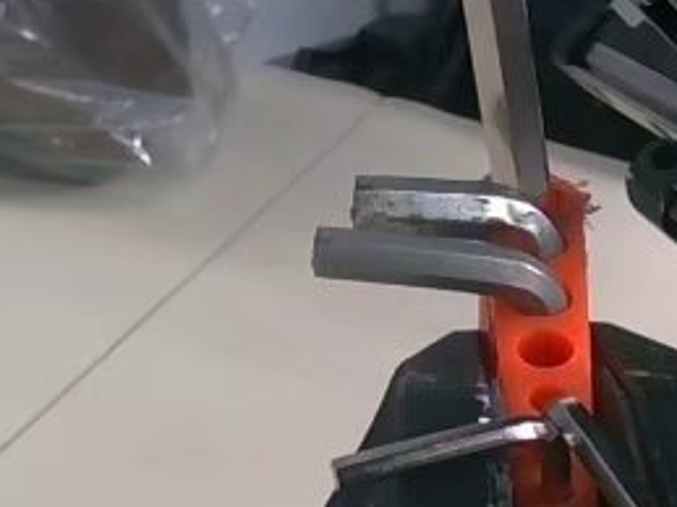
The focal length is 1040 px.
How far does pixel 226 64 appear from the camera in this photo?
0.579 meters

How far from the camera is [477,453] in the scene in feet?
0.228

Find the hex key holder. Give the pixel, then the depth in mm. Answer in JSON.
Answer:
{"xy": [537, 354], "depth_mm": 84}

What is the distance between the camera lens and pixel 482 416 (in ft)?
0.242

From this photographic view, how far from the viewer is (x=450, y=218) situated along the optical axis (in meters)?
0.082

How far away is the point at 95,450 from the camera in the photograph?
0.348 m

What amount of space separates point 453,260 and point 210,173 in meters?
0.478

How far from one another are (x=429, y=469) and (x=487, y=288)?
1.8cm

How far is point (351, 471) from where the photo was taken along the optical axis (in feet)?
0.229

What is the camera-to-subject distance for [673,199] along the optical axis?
0.386 feet

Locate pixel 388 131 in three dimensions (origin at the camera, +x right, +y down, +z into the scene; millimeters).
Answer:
(32, -75, 639)

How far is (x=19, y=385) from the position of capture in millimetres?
374

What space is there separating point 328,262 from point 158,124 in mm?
419

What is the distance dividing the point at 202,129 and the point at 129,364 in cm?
14.5

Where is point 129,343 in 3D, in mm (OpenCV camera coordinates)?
(-79, 35, 404)
